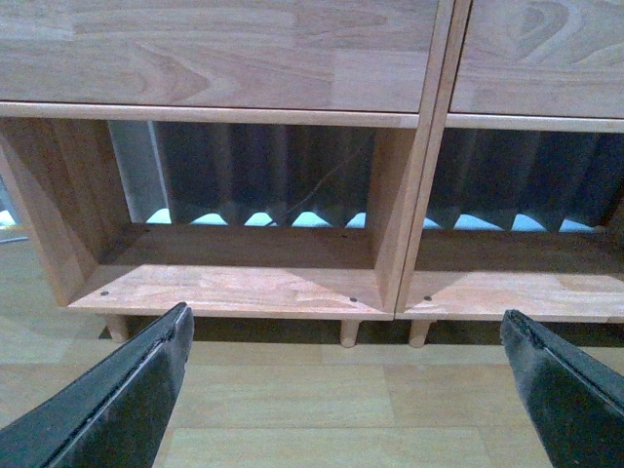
Question: What distance is the wooden floor at x=292, y=419 from the camera at? Round it.
Answer: 67 centimetres

Question: What distance is the spot at x=552, y=297 from the camera at? Round it.
Answer: 76 centimetres

Question: What distance is the spot at x=242, y=211 from the camera at? Round it.
Answer: 93 centimetres

Question: What distance is the spot at x=511, y=83 from the camera at? Round it.
Answer: 48 centimetres

Question: What distance is the spot at x=409, y=151 from the camera at? Round it.
Answer: 55 centimetres

